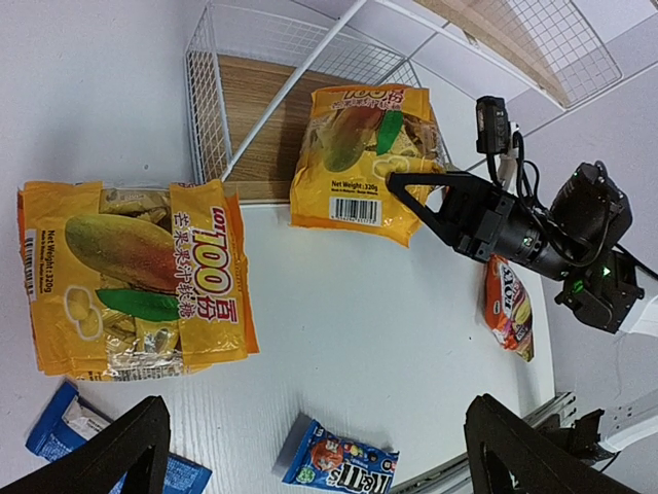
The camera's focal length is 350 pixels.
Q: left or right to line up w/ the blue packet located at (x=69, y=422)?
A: left
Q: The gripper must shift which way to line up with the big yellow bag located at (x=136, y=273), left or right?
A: left
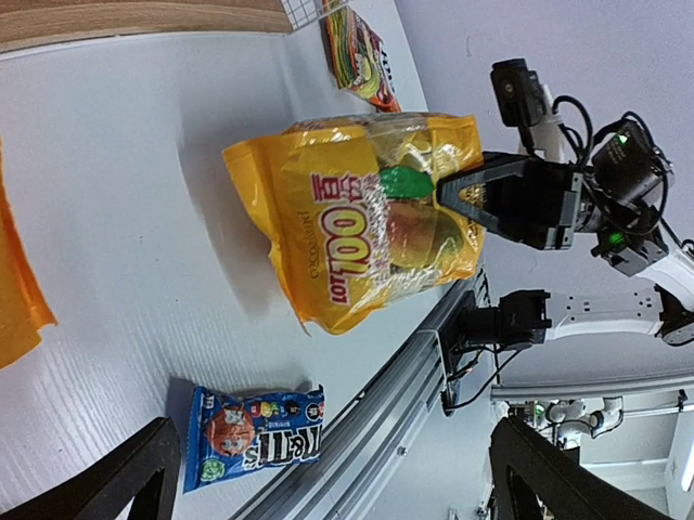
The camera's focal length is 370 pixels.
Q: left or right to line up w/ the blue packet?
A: left
